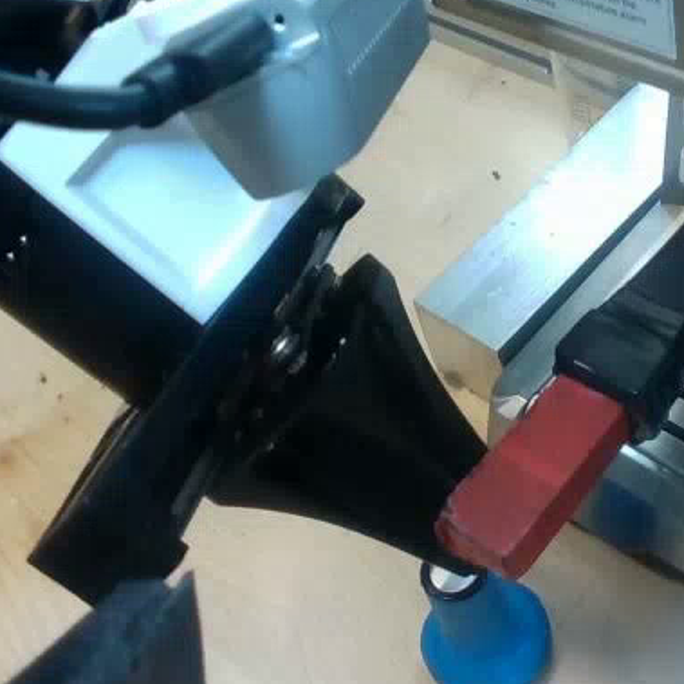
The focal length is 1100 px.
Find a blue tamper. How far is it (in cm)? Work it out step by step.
Position in the image: (486, 637)
Opposite edges: (421, 636), (552, 640)
Apparent size = sqrt((552 - 421)**2 + (640 - 636)**2) = 131 px
Real size ~ 5.1 cm
Depth = focal length * real size / apparent size = 1100 * 5.1 / 131 = 42.8 cm
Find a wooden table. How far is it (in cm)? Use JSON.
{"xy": [13, 453], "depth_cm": 54.6}
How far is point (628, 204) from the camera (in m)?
0.491
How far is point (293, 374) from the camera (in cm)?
23.6
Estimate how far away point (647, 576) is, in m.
0.441
